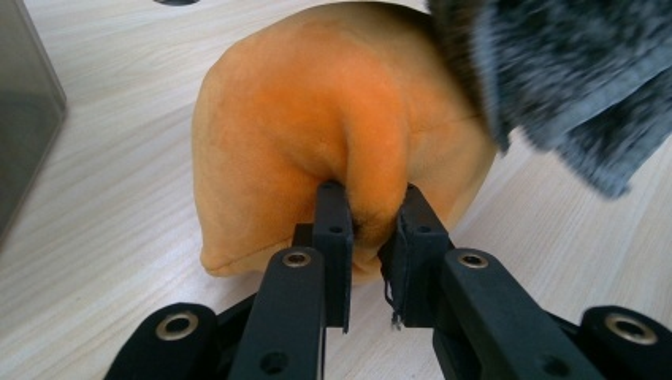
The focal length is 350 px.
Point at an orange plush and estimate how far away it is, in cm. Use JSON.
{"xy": [332, 102], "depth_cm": 8.7}
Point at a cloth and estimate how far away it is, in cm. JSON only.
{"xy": [534, 59], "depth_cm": 9.4}
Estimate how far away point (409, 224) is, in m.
0.080
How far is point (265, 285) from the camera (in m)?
0.063
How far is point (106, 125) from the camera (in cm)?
21.4
